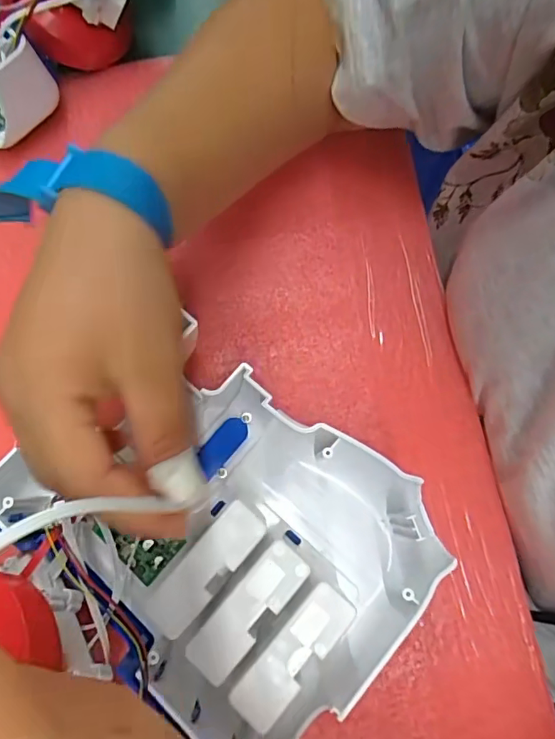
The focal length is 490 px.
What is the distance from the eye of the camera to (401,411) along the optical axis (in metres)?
0.284

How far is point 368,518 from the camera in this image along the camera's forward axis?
26.2 cm

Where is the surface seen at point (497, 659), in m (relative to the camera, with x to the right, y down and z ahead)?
(0.107, 0.143, 0.260)

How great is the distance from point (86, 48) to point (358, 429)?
1.003 feet

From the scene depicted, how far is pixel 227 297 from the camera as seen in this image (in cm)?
29.7

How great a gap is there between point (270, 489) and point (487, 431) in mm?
122

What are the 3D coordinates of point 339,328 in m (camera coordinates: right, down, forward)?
(0.035, -0.025, 0.296)

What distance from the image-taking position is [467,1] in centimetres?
20.4

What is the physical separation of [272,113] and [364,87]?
0.149 ft

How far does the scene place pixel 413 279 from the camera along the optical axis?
30.5 centimetres

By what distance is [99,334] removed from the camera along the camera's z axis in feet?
0.492

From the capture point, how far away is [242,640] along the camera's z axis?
0.652 feet

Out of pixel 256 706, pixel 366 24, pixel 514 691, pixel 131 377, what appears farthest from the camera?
pixel 514 691

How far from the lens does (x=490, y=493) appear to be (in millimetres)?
276

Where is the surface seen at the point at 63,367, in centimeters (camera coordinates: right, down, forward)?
(-6.7, -0.1, 14.6)

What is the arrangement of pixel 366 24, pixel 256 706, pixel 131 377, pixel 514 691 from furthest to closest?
1. pixel 514 691
2. pixel 366 24
3. pixel 256 706
4. pixel 131 377

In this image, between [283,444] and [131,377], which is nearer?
[131,377]

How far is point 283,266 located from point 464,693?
244 mm

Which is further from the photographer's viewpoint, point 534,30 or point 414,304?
point 414,304

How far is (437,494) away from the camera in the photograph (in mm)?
279

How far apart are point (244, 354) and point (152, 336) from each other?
0.134 meters

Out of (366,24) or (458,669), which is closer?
(366,24)

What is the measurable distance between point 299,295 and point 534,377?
0.130 meters
